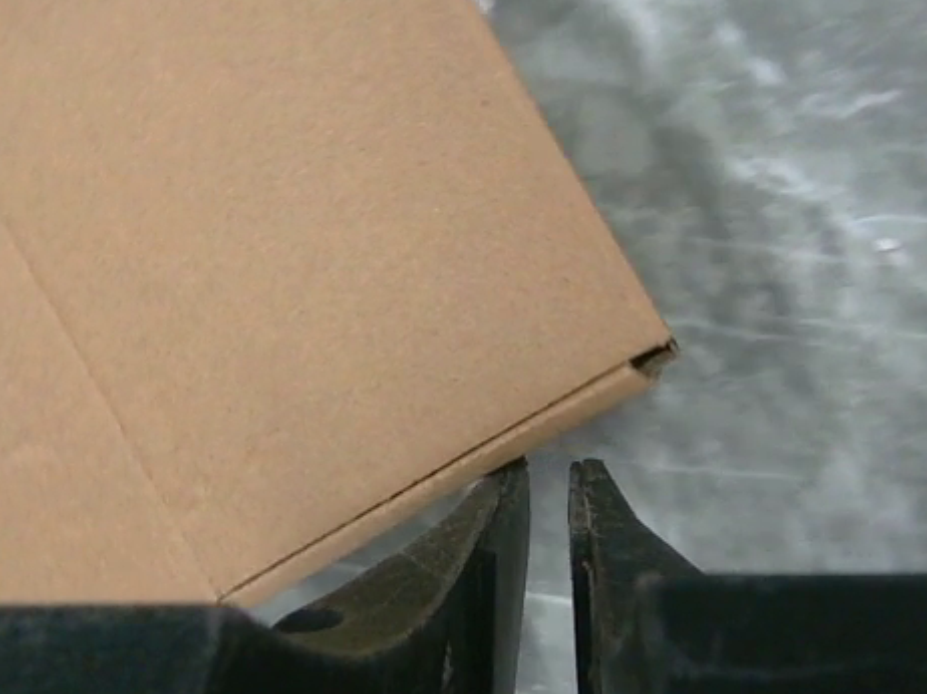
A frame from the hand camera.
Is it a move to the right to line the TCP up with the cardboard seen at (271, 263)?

No.

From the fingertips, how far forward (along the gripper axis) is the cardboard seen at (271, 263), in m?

About 0.020 m.

